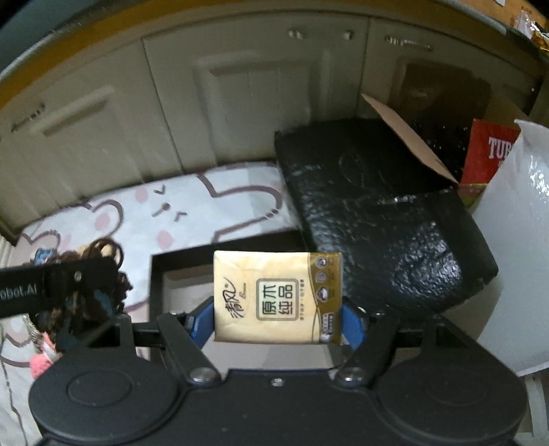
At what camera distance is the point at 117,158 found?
331mm

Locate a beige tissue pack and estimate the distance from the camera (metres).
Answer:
[278, 297], 0.116 metres

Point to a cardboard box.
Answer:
(411, 130)

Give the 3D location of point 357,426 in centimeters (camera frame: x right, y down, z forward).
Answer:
(1.6, 3.7, 4.0)

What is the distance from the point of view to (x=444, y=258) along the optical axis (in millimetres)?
247

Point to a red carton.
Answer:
(487, 154)

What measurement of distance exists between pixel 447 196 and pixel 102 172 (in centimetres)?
52.7

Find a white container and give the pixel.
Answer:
(514,240)

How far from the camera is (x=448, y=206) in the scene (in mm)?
276

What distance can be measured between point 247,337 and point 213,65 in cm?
32.6

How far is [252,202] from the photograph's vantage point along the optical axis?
38.7 centimetres

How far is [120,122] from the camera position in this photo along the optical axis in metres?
0.284

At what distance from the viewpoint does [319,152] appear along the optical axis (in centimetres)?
32.4

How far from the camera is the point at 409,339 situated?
0.250ft

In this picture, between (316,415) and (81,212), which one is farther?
(81,212)

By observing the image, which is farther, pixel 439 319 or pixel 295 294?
pixel 295 294

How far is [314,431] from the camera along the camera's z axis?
0.040 metres

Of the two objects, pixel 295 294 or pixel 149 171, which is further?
pixel 149 171

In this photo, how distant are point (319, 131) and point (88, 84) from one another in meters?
0.335

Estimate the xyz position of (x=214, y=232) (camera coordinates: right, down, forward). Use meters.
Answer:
(-0.094, -0.014, 0.366)

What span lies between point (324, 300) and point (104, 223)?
428 mm
